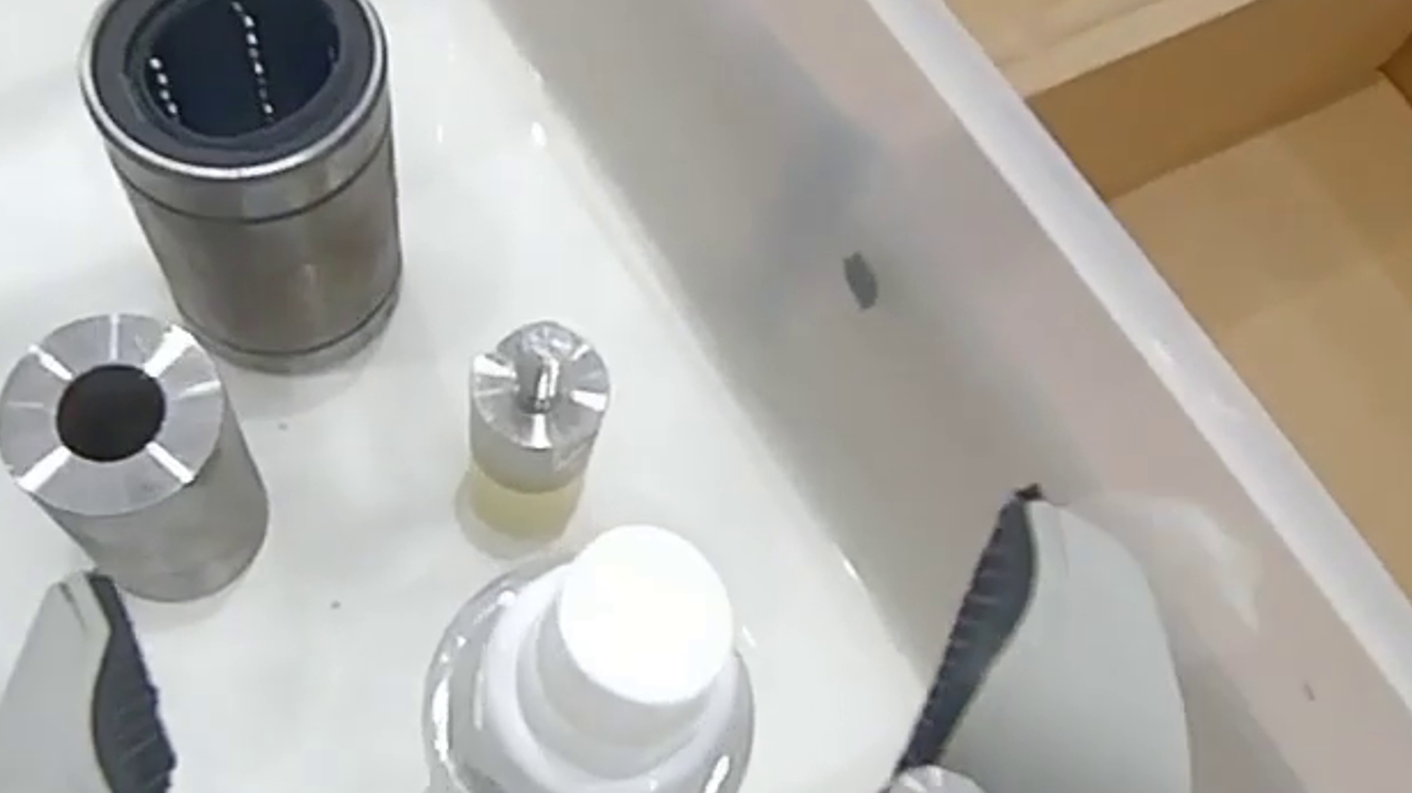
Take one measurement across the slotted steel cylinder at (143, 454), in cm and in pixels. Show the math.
Physical span: about 3.5 cm
Edges: (62, 530), (221, 381)
Span in pixels = sqrt((221 - 62)^2 + (530 - 381)^2) = 218 px
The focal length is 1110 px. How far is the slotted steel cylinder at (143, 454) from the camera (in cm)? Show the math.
Distance from the camera = focal length * physical span / span in pixels = 1110 * 3.5 / 218 = 17.8 cm
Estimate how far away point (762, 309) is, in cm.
23.1
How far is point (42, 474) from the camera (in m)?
0.18
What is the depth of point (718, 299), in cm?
24.2
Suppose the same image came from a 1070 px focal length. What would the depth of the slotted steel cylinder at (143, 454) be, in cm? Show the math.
Distance from the camera = focal length * physical span / span in pixels = 1070 * 3.5 / 218 = 17.2 cm
